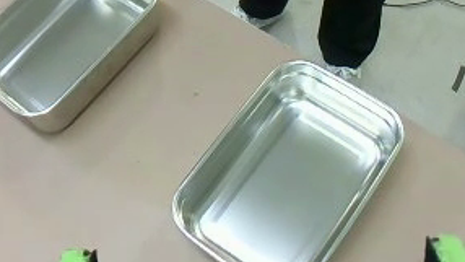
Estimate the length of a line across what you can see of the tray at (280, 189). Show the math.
Actual span ~ 13.0 cm
Edge pixels: (227, 129), (354, 220)
Apparent span = sqrt((354 - 227)**2 + (220 - 129)**2) = 156 px
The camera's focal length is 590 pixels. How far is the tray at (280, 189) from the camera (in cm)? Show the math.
Depth = focal length * actual span / apparent span = 590 * 13.0 / 156 = 49.2 cm
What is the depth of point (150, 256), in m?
0.488
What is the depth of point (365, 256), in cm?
48.0
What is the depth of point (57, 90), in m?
0.569
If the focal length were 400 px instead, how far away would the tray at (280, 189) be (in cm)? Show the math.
Depth = focal length * actual span / apparent span = 400 * 13.0 / 156 = 33.3 cm
